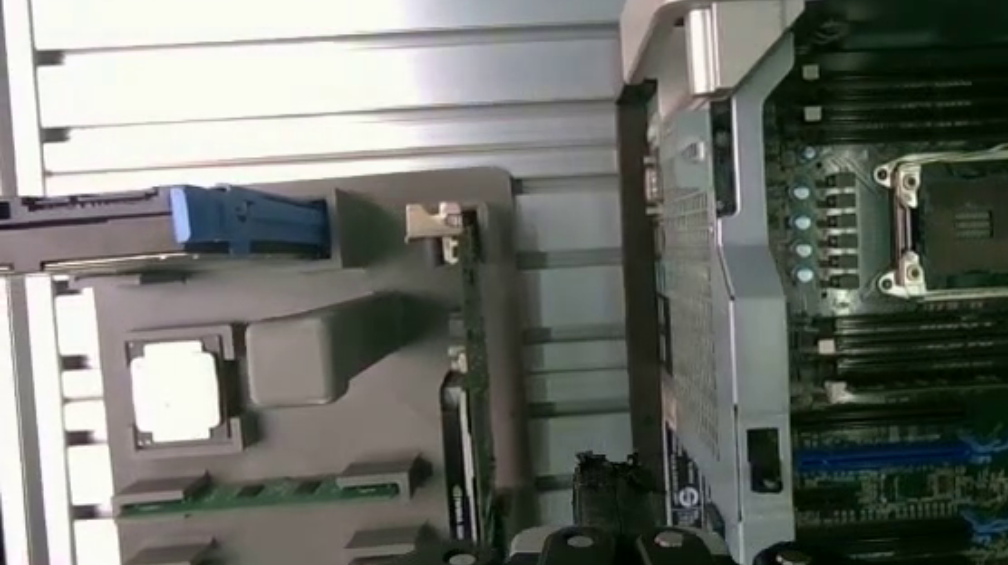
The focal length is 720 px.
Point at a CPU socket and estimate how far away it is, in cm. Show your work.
Position in the image: (972, 214)
Opposite edges: (964, 153), (973, 297)
Size in pixels = √((973 - 964)² + (297 - 153)²) = 144 px
Actual size ≈ 7.4 cm
Depth = focal length · actual size / size in pixels = 720 · 7.4 / 144 = 37.0 cm
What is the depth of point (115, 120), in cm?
37.1
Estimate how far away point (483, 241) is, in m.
0.34
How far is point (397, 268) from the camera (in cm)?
37.1
